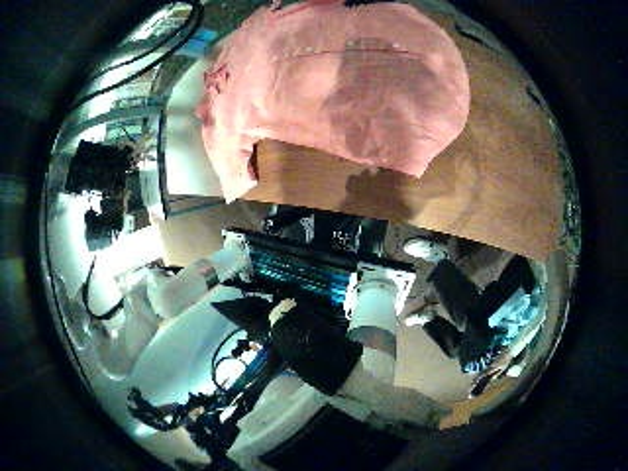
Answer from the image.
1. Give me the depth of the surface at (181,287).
About 29 cm from the camera.
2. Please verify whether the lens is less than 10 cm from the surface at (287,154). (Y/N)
N
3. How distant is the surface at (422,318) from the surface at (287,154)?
The distance is about 136 cm.
